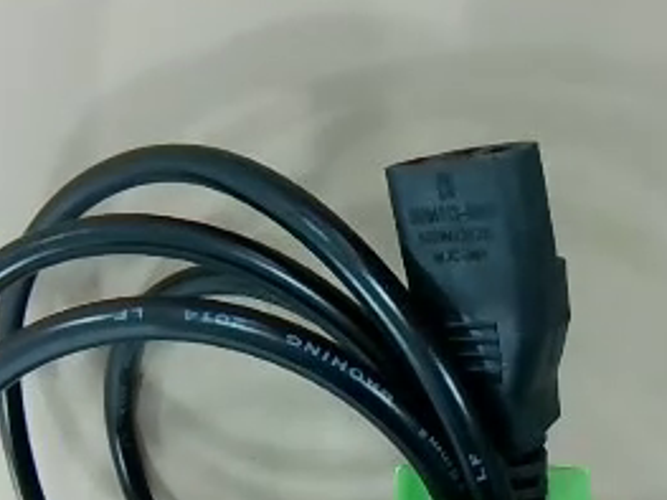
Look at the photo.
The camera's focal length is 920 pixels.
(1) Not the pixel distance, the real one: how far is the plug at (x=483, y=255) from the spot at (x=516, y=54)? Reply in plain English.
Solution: As the crow flies, the plug at (x=483, y=255) to the spot at (x=516, y=54) is 0.063 m.
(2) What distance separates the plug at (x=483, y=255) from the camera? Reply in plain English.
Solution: The image puts the plug at (x=483, y=255) at a depth of 0.124 m.
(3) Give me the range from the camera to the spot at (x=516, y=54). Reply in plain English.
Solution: In this image, the depth of the spot at (x=516, y=54) is roughly 0.172 m.
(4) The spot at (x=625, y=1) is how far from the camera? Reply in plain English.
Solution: The spot at (x=625, y=1) appears at a camera distance of 0.164 m.
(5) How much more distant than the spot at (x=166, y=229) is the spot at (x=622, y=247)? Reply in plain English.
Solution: The distance from the camera to the spot at (x=622, y=247) exceeds that to the spot at (x=166, y=229) by 0.041 m.
